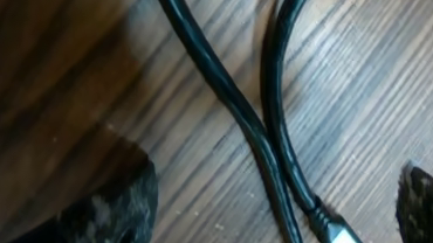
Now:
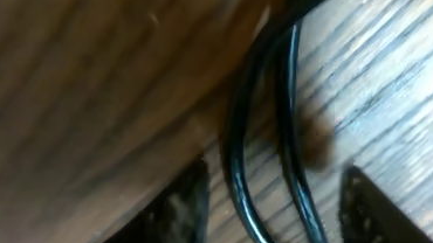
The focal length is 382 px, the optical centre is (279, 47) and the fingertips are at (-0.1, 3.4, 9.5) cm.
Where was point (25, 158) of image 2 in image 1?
out of view
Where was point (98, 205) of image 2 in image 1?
[28, 151]
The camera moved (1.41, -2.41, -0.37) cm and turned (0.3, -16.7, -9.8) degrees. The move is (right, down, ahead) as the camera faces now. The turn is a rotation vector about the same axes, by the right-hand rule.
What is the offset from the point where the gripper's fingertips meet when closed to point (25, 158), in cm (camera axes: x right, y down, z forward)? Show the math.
In image 1: out of view, so can't triangulate
Depth by eye ≈ 8.8 cm
Right of the camera = (x - centre x) * depth / focal length = (25 - 279) * 8.8 / 382 = -5.9 cm
Down from the camera = (y - centre y) * depth / focal length = (158 - 47) * 8.8 / 382 = 2.6 cm
From the fingertips = (right, down, depth) - fingertips = (-5.9, 2.6, 8.8) - (-0.1, 3.4, 9.5) = (-5.8, -0.8, -0.7) cm
Between the fingers? no
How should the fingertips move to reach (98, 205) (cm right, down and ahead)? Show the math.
In image 1: (28, 151)
Lens distortion: small
Without the rotation = (28, 151) rotated by (-0.3, 16.7, 9.8) degrees = (153, 109)
Parallax in y = 109 - 205 = -96 px
Pixels from centre = 109 - 47 = 62 px
Depth = (focal length * move down - pixels from centre * move ahead) / parallax = (382 * (-2.41) - 62 * (-0.37)) / (-96) = (-920.62 - (-22.94)) / (-96) = -897.68 / (-96) = 9.4 cm
Right of the camera = (x - centre x) * depth / focal length = (98 - 279) * 9.4 / 382 = -4.5 cm
Down from the camera = (y - centre y) * depth / focal length = (205 - 47) * 9.4 / 382 = 3.9 cm
From the fingertips = (right, down, depth) - fingertips = (-4.5, 3.9, 9.4) - (-0.1, 3.4, 9.5) = (-4.4, 0.5, -0.1) cm
Between the fingers? maybe
